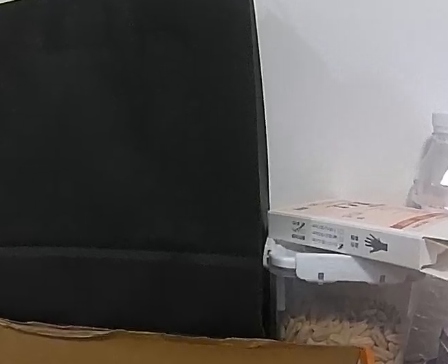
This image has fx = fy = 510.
depth of the flat white carton at 368,229 = 32.0 cm.
distant one of the point at 441,74, the point at 144,150 = The point at 441,74.
depth reading for the point at 277,265 = 34.5 cm.
depth of the point at 152,299 = 35.5 cm.
the point at 348,316 range from camera = 35.3 cm.
the point at 72,188 depth from viewpoint = 36.1 cm.
